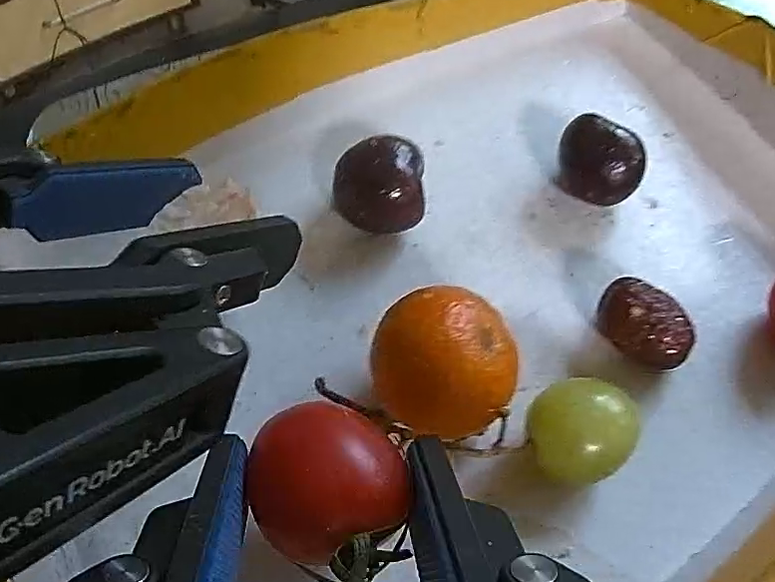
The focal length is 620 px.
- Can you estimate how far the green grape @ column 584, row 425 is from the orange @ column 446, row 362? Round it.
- 0.04m
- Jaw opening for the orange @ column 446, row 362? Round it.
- 0.03m
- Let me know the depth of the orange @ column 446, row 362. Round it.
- 0.13m
